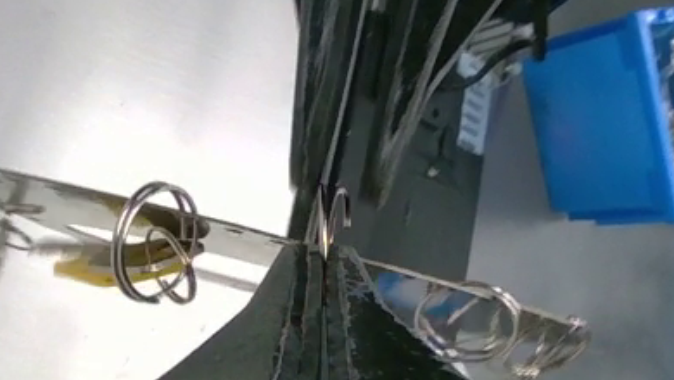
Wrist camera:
(1) For the log: distance between the spot at (215, 63) and the spot at (50, 133) (inches)? Number only.
Solution: 4.2
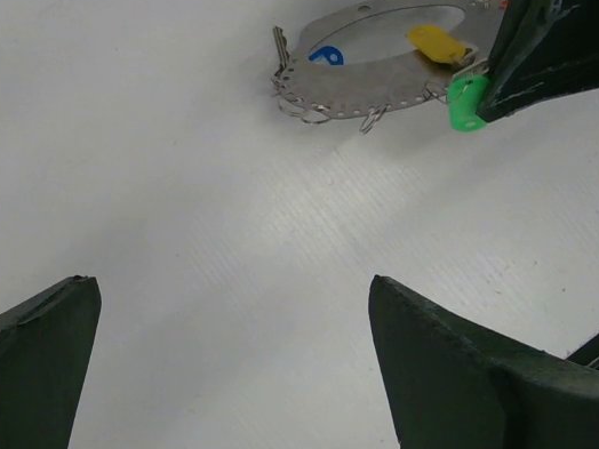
(2) For the log: distance between the spot at (553, 253) and the spot at (156, 231) (inches)? Number only.
Solution: 11.5
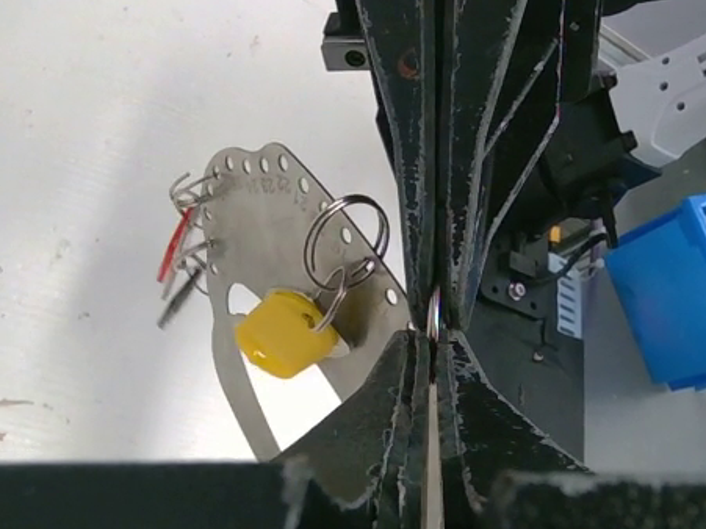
(3) For the log: distance between the spot at (415, 124) and the spot at (194, 50) (inches)? Number only.
Solution: 15.1
